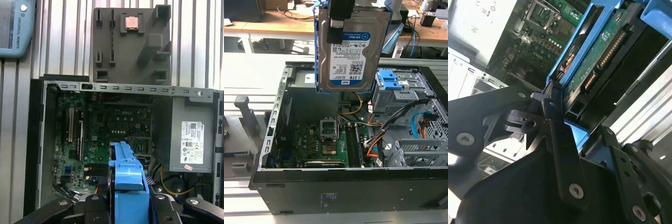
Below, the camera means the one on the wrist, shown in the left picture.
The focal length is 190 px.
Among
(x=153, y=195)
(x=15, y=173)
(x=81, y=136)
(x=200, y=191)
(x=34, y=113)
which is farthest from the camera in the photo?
(x=15, y=173)

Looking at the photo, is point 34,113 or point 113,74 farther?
point 113,74

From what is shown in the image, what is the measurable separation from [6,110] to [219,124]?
50.7 centimetres

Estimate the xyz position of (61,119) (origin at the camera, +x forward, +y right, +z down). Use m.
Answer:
(0.478, -0.130, 0.019)

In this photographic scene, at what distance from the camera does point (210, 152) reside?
0.339 metres

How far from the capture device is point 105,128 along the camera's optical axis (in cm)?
47.9

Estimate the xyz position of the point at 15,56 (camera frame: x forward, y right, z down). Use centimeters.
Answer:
(47.3, -24.8, -14.2)

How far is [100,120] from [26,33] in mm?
292

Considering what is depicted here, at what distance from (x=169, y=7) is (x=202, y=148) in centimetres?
35.5

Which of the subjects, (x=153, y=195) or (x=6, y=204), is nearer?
(x=153, y=195)

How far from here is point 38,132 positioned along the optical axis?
0.325 metres

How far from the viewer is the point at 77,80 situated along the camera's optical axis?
351 millimetres

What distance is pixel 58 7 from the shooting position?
0.509 meters

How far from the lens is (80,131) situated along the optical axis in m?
0.408

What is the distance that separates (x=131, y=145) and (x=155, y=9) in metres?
0.354

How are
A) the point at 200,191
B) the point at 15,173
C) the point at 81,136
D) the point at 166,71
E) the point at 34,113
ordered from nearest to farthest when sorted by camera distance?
the point at 34,113 < the point at 200,191 < the point at 81,136 < the point at 166,71 < the point at 15,173

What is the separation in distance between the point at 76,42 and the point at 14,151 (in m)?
0.342

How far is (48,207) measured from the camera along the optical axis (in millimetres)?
100

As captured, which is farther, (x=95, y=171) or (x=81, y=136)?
(x=95, y=171)

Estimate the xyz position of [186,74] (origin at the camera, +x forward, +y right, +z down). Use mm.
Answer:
(508, 203, -103)

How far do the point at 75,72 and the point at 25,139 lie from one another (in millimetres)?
225

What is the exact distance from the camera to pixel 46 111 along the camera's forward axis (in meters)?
0.342

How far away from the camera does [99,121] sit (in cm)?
48.0
